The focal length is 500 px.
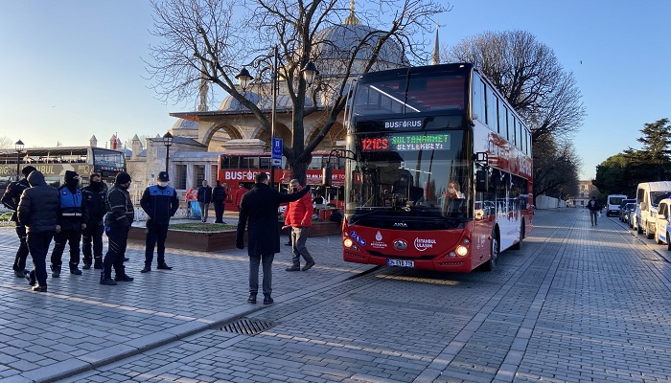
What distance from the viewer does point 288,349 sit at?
5.12 metres

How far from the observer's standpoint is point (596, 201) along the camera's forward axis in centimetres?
3147

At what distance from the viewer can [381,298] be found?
783 centimetres

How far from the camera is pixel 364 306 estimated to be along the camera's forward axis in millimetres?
7191

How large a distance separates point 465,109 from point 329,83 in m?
11.5

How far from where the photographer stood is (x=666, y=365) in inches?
196

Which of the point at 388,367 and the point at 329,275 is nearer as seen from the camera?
the point at 388,367

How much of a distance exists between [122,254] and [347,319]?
405cm

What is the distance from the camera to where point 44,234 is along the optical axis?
7133mm

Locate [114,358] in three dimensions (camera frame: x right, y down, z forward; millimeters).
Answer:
(-2057, 1557, 4641)

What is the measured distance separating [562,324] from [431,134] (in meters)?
3.76

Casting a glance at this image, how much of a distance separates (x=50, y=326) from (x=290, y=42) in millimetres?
13536

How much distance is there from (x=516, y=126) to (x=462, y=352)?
10.5 m

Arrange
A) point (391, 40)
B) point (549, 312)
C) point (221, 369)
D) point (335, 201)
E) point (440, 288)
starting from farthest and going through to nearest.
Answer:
point (335, 201) → point (391, 40) → point (440, 288) → point (549, 312) → point (221, 369)

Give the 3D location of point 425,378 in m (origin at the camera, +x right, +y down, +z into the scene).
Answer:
(0.79, 1.65, 4.39)

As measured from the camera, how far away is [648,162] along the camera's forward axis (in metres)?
55.6

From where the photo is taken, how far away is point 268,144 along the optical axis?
41.9 meters

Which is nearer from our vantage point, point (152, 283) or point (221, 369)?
point (221, 369)

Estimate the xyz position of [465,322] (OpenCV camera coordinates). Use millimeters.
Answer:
(1676, 1689, 6434)

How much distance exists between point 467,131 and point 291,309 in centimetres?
427

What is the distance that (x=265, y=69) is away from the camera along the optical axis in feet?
57.6

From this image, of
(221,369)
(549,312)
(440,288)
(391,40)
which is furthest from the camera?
(391,40)

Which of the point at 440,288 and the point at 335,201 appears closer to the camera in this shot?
the point at 440,288
